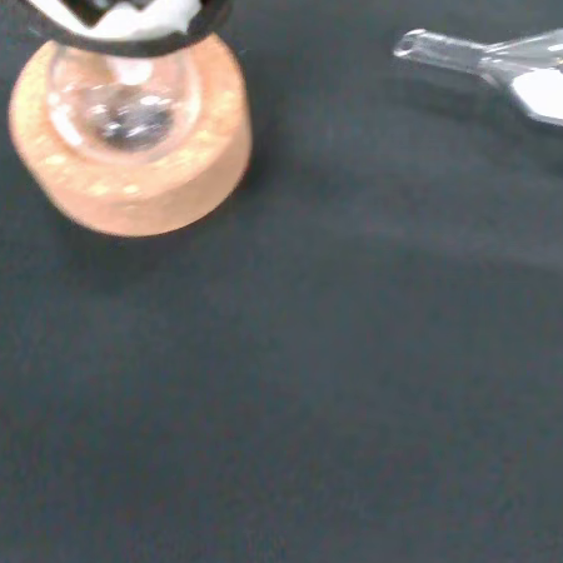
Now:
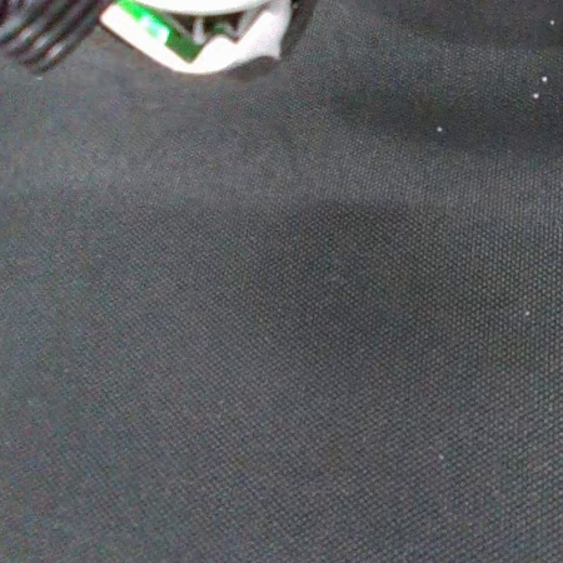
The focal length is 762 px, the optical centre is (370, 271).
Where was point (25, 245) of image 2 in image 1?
[361, 267]
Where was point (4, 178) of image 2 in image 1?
[340, 227]
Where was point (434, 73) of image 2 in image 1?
out of view
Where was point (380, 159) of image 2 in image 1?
[540, 242]
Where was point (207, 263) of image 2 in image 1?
[459, 287]
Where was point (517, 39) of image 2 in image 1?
out of view
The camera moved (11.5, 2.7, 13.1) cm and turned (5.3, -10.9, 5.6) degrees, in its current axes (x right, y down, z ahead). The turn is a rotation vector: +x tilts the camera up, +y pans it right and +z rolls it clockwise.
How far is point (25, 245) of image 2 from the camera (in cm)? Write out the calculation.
In image 1: (361, 267)
Lens distortion: small
With the camera's turn undone = (361, 267) rotated by (-5.3, 10.9, -5.6) degrees = (511, 332)
Disparity in x = 511 − 25 = 486 px
Pixels from centre = 511 − 370 = 141 px
Depth = (focal length × move right − pixels from centre × move ahead) ÷ disparity = (762 × 11.5 − 141 × 13.1) ÷ 486 = (8763 − 1847.1) ÷ 486 = 6915.9 ÷ 486 = 14.2 cm
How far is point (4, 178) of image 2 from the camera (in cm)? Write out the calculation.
In image 1: (340, 227)
Lens distortion: small
With the camera's turn undone = (340, 227) rotated by (-5.3, 10.9, -5.6) degrees = (485, 294)
Disparity in x = 485 − 4 = 481 px
Pixels from centre = 485 − 370 = 115 px
Depth = (focal length × move right − pixels from centre × move ahead) ÷ disparity = (762 × 11.5 − 115 × 13.1) ÷ 481 = (8763 − 1506.5) ÷ 481 = 7256.5 ÷ 481 = 15.1 cm
